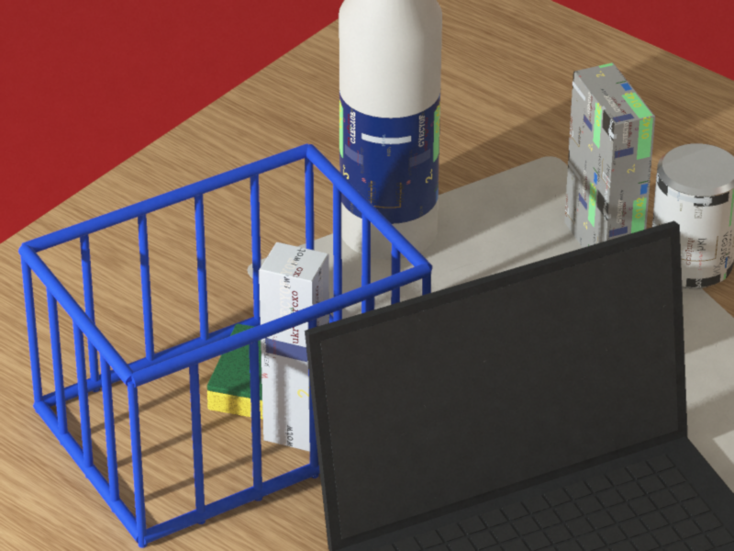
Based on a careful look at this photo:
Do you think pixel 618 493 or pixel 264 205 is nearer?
pixel 618 493

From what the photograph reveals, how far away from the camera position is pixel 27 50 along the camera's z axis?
14.175ft

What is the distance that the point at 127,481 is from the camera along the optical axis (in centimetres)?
230.6

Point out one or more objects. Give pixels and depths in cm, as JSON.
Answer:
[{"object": "box", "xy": [607, 157], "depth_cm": 243.7}]

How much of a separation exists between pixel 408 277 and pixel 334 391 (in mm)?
125

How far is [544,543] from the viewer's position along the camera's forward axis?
2.232 meters

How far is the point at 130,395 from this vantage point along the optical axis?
2145 millimetres

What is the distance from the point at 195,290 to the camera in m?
2.497

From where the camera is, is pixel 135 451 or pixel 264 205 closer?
pixel 135 451

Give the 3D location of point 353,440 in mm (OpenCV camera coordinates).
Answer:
(-10, 127, 2190)

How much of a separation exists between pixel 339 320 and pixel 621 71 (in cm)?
71.0

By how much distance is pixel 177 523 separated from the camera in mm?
2250

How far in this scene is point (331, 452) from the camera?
7.174 feet

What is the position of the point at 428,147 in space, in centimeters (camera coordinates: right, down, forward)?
(5.3, -11.1, 247.3)

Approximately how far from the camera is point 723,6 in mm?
4418

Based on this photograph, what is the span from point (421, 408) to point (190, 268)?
38.9 cm

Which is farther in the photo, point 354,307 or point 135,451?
point 354,307

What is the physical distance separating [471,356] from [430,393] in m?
0.042
